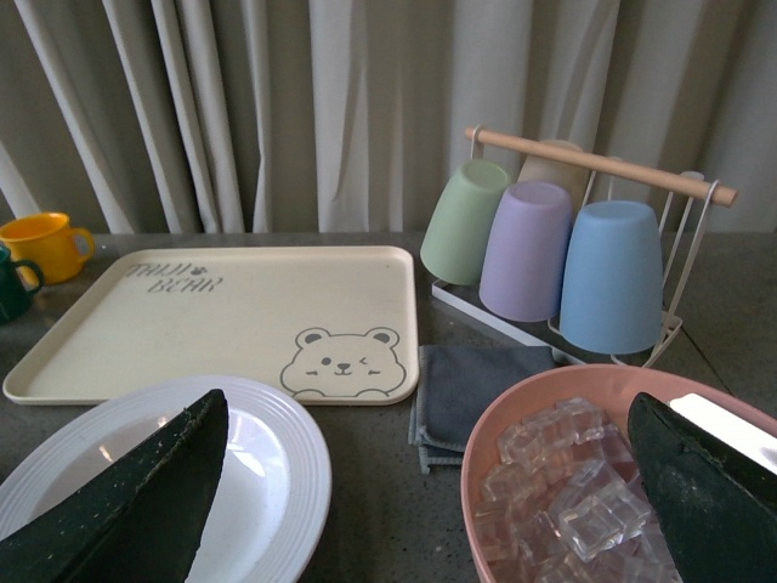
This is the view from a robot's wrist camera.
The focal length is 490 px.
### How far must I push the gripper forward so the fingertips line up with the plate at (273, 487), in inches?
The axial distance from the jaws to the plate at (273, 487) is 6in.

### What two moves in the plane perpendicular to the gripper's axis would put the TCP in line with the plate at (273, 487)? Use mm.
To center the plate at (273, 487) on the tool axis, the gripper moves 89mm left and 214mm down.

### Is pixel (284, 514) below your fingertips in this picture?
Yes.

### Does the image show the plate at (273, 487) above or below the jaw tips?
The plate at (273, 487) appears below the jaw tips in the image.

